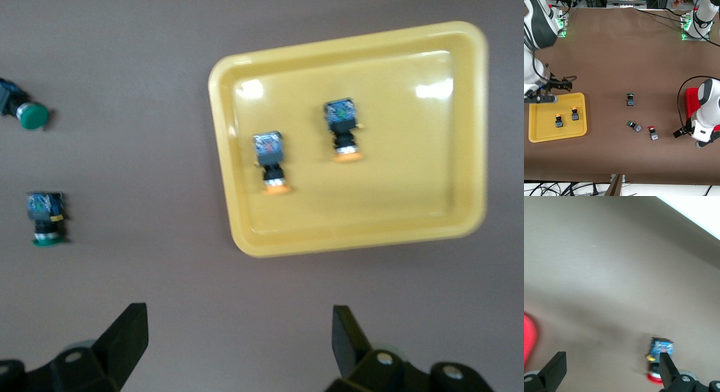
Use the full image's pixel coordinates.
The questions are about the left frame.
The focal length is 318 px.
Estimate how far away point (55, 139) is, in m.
0.454
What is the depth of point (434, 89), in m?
0.408
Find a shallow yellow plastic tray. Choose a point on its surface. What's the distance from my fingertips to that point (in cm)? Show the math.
Where the fingertips would meet: pixel (243, 312), depth ≈ 16.4 cm
Shallow yellow plastic tray: pixel (467, 130), depth ≈ 40.3 cm
Forward = object depth − fingertip depth = 40.3 − 16.4 = 23.9 cm
Right of the fingertips ≈ 27.1 cm
Down from the fingertips ≈ -14.6 cm
Distance = √(forward² + right² + down²) = √(23.9² + 27.1² + (-14.6)²) = 39.0 cm
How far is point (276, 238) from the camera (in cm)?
45.5
